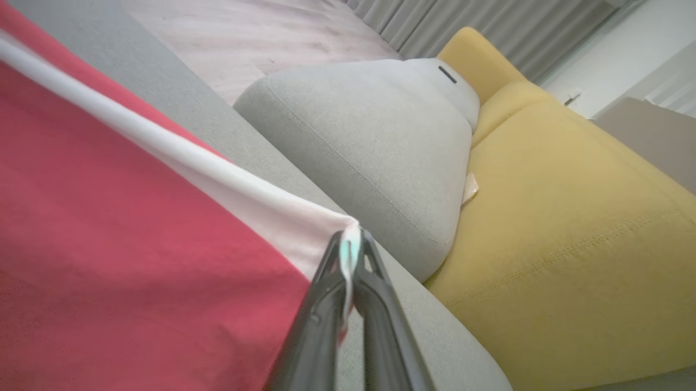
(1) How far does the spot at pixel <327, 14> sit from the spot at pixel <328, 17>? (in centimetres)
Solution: Straight line: 5.6 centimetres.
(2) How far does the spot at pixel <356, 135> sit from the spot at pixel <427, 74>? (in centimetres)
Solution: Straight line: 109.0 centimetres.
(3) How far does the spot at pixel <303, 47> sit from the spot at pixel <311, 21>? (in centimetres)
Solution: Straight line: 59.1 centimetres.
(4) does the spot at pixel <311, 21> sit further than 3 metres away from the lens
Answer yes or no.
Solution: No
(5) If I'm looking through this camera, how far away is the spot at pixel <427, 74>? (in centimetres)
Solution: I'd say 139.2 centimetres.
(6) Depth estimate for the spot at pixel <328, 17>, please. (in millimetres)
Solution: I'd estimate 2387 millimetres.
